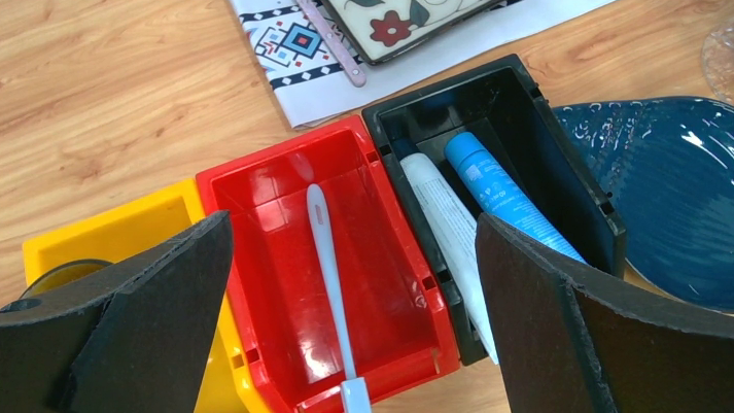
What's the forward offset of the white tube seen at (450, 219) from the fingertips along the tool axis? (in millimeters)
89 millimeters.
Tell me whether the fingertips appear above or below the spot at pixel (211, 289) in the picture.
Above.
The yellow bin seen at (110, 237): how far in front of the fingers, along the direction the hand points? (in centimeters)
7.5 centimeters.
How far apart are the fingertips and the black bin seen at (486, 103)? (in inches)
9.3 inches.
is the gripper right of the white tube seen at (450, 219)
No.
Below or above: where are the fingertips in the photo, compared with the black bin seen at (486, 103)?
Below.
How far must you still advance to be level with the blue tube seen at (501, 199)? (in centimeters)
10.2 centimeters.
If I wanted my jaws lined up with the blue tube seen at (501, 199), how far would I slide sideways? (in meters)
Right: 0.104 meters.
